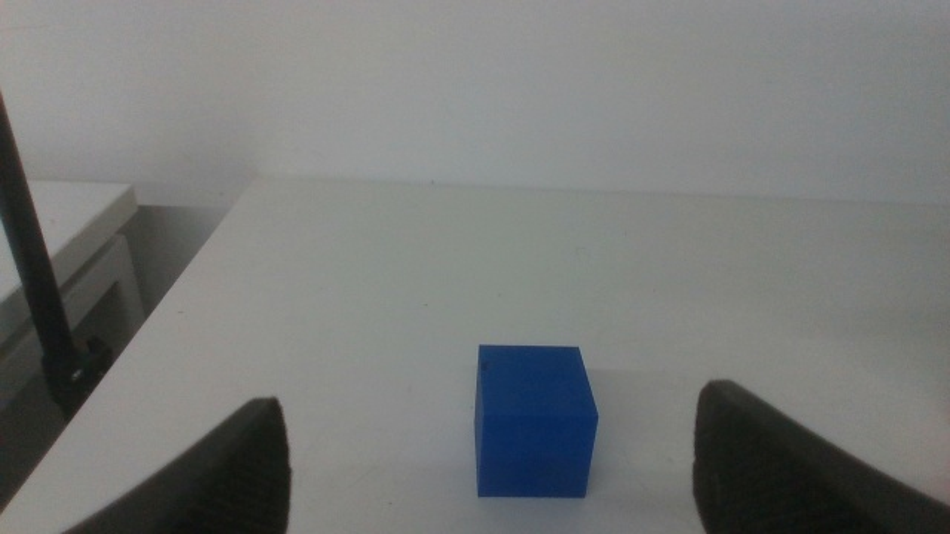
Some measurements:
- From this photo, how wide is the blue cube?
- around 2.1 inches
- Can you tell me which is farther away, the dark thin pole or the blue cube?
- the dark thin pole
